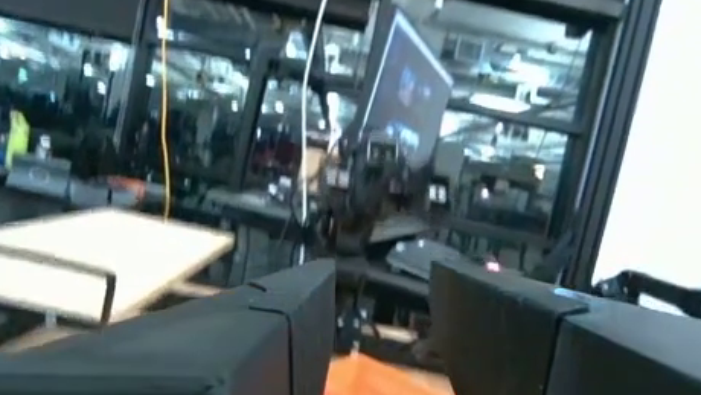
1. What's the range from the camera to the point at (172, 77)?
A. 2.5 meters
B. 0.6 meters
C. 1.5 meters
D. 0.9 meters
A
2. From this vantage point, how far off is the point at (176, 276)?
A. 0.5 meters
B. 1.0 meters
A
3. What's the depth to the point at (302, 6)?
A. 6.1 meters
B. 3.8 meters
C. 2.3 meters
C
4. Which is further off, the point at (476, 105) or the point at (627, 67)?
A. the point at (627, 67)
B. the point at (476, 105)
B
5. Find the depth of the point at (521, 25).
A. 2.5 meters
B. 0.8 meters
C. 1.4 meters
D. 4.5 meters
A
